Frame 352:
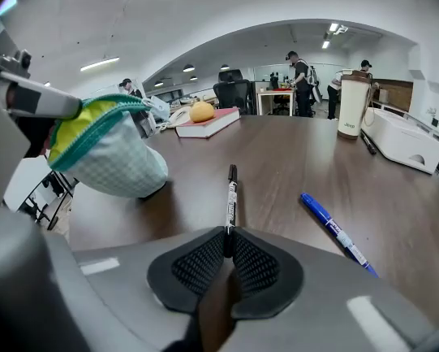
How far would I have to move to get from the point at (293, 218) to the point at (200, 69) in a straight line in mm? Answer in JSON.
{"answer_mm": 6296}
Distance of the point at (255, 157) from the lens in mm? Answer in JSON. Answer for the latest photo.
{"answer_mm": 252}
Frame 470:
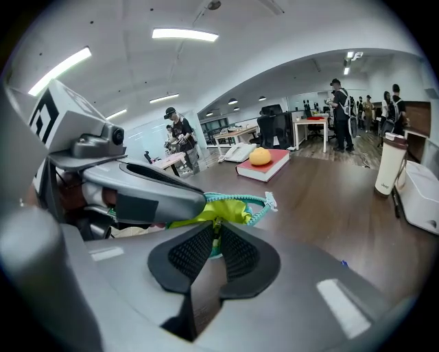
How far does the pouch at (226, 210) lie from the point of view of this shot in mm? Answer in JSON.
{"answer_mm": 115}
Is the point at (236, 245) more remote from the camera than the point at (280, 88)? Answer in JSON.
{"answer": false}
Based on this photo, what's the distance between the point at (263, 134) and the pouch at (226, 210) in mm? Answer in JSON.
{"answer_mm": 1889}
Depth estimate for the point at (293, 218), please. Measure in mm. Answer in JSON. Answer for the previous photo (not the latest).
{"answer_mm": 129}
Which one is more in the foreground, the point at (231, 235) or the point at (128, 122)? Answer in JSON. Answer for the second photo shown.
{"answer": "point at (231, 235)"}
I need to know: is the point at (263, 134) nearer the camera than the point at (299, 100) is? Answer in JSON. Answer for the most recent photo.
{"answer": true}
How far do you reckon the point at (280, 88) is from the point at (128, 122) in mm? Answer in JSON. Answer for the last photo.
{"answer_mm": 6986}
